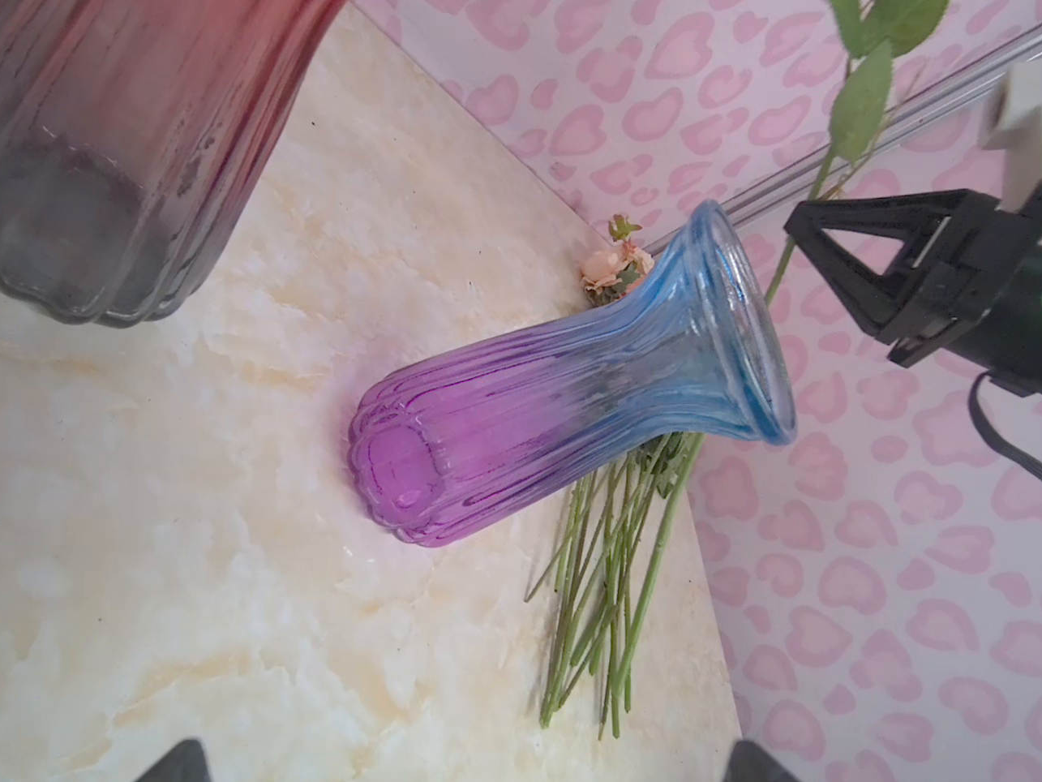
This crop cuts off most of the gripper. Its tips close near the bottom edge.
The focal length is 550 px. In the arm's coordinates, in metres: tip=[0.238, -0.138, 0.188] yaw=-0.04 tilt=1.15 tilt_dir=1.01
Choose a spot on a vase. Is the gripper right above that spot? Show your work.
Vase: pixel (111, 90)
Spot straight below the gripper: (91, 762)
Gap right in the image ≈ -0.072 m (measured parallel to the ground, though from here the point appears right of the landing spot)
Gap up in the image ≈ 0.166 m
Image right, in the arm's axes = (cos(yaw), sin(yaw)) = (cos(-0.04), sin(-0.04)) = (0.999, -0.040)
Image up, in the arm's axes = (-sin(yaw), cos(yaw)) = (0.040, 0.999)
Move = gap right · image right + gap up · image up = -0.072 · (0.999, -0.040) + 0.166 · (0.040, 0.999) = (-0.065, 0.169) m
Target = tip + move = (0.238, -0.138) + (-0.065, 0.169) = (0.173, 0.031) m
Length of the move = √((-0.065)² + 0.169²) = 0.181 m
Lined up (within 0.02 m)? 0.181 ≥ 0.02, so no
